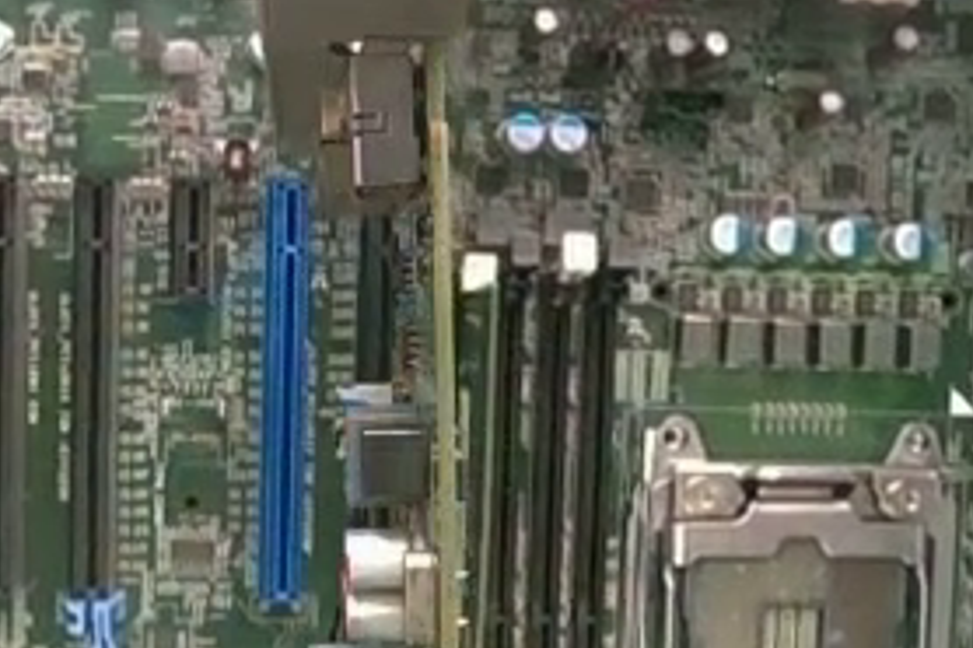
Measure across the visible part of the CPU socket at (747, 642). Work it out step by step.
Physical span ~ 7.6 cm
Edges: (621, 642), (950, 642)
Apparent span = 950 - 621 = 329 px
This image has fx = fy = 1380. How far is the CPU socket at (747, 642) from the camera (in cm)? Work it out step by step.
Distance = focal length * physical span / apparent span = 1380 * 7.6 / 329 = 31.9 cm
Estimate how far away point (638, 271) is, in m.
0.303
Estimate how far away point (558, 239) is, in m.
0.298
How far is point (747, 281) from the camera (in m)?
0.305
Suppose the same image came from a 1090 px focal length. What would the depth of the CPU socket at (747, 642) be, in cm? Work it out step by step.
Distance = focal length * physical span / apparent span = 1090 * 7.6 / 329 = 25.2 cm
